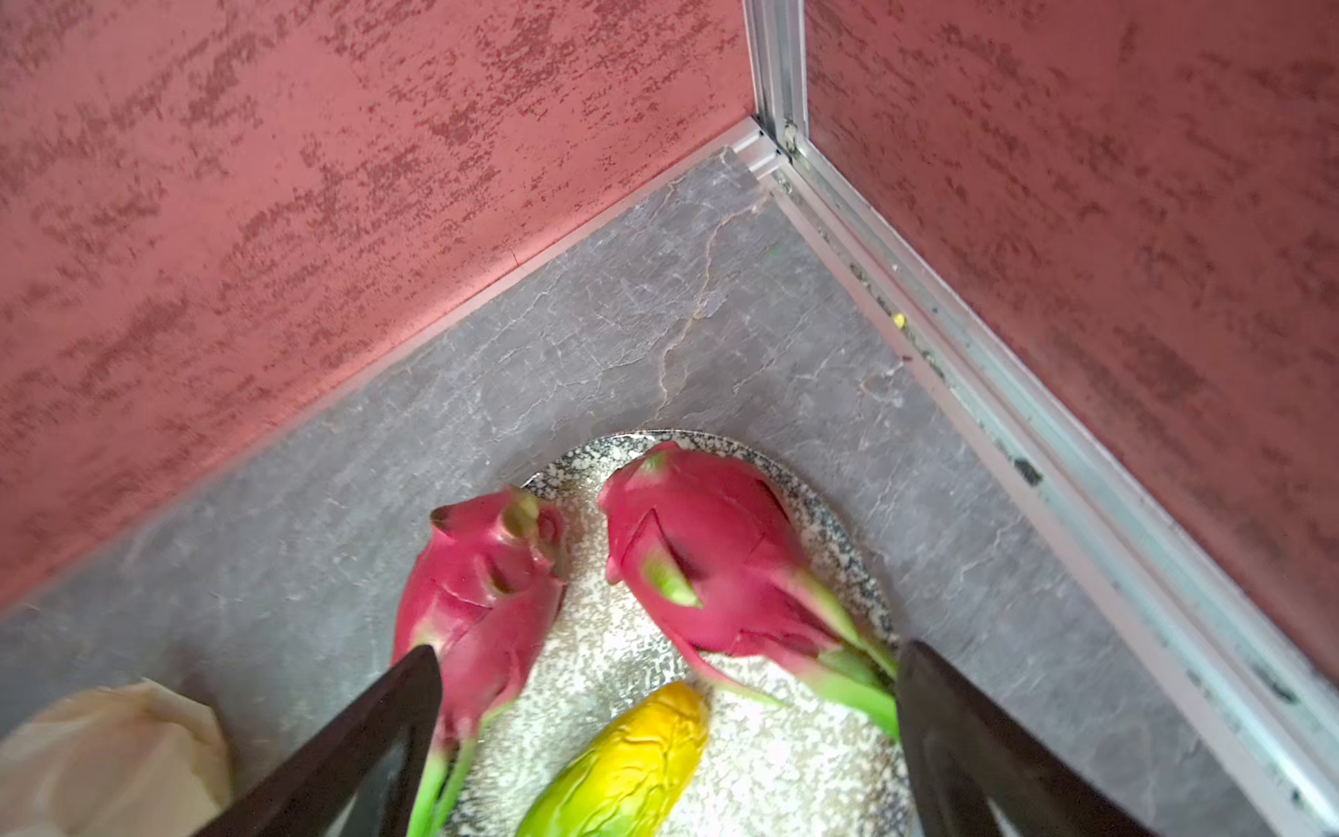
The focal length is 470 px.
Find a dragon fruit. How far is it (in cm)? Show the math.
Pixel: (704, 538)
Opposite edges: (692, 667), (805, 558)
Apparent span = √((805 - 692)² + (667 - 558)²) = 157 px
Physical span ≈ 7.5 cm
Depth = focal length · physical span / apparent span = 470 · 7.5 / 157 = 22.5 cm
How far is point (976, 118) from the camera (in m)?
0.256
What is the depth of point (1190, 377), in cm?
21.7
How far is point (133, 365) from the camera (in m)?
0.377
